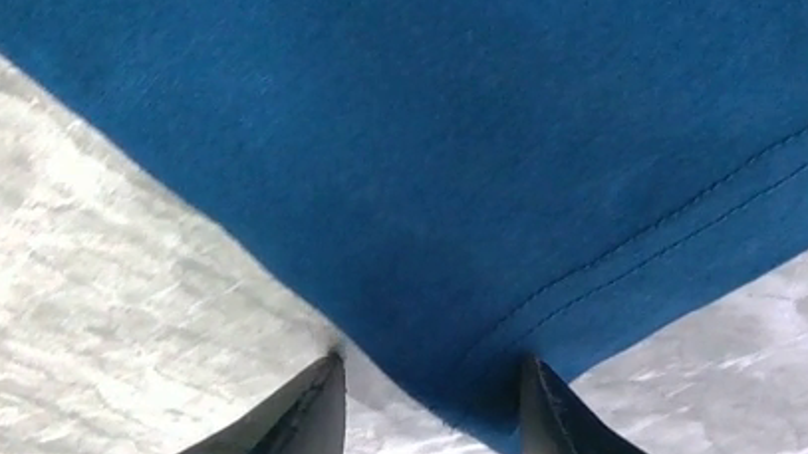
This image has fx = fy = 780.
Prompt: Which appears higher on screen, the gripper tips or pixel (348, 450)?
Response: The gripper tips.

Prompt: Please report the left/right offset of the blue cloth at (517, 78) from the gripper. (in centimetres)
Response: Right: 1.4 centimeters.

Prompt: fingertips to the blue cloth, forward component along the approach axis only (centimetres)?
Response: 1.2 centimeters.

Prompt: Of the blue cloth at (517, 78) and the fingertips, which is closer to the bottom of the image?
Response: The fingertips.

